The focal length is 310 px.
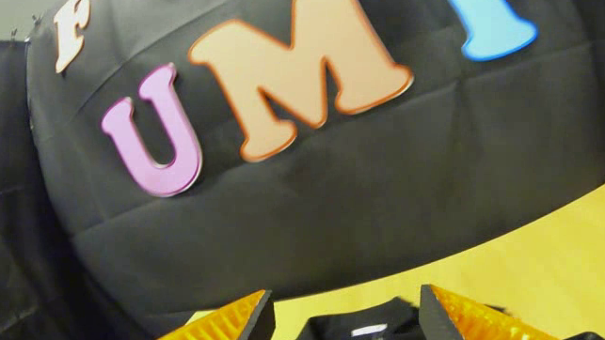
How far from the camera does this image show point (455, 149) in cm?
51.6

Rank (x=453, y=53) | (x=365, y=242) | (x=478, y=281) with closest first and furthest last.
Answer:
1. (x=478, y=281)
2. (x=453, y=53)
3. (x=365, y=242)

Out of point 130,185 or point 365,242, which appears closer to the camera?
point 365,242

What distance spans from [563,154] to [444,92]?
29.2 centimetres

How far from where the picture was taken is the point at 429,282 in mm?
475

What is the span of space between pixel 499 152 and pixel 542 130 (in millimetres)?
112

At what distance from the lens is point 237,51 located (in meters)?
0.563

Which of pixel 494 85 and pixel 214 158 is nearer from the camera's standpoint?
pixel 494 85

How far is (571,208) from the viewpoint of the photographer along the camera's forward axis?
43.3 centimetres

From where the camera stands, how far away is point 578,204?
42.9 centimetres

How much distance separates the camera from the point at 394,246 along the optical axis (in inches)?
22.72

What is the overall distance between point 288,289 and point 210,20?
0.688 m

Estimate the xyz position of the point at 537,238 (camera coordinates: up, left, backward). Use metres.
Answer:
(-0.131, -0.414, -0.422)

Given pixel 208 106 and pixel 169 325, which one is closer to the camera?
pixel 208 106

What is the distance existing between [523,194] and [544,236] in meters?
0.114

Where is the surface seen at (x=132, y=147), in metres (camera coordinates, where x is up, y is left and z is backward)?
(0.067, 0.416, -0.674)

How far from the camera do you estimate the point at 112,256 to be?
0.775m

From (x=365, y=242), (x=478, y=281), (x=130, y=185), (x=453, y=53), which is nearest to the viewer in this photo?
(x=478, y=281)

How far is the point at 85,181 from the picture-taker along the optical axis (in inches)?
29.21

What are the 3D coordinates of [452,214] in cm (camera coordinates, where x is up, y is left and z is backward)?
(-9.4, -28.6, -54.0)

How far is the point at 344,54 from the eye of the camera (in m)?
0.524

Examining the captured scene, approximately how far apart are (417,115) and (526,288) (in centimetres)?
37.9

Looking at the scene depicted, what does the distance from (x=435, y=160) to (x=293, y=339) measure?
452mm
